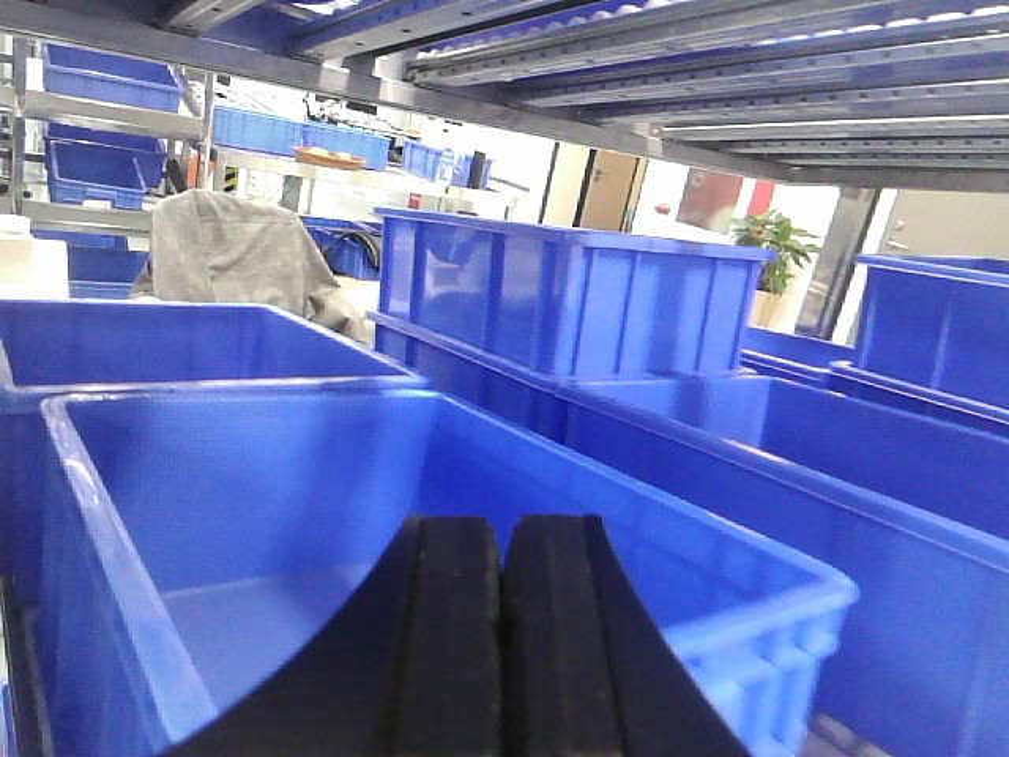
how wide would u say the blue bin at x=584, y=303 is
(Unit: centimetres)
16
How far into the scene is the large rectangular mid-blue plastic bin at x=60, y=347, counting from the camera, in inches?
37
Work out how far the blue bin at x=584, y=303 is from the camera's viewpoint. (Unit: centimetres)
83
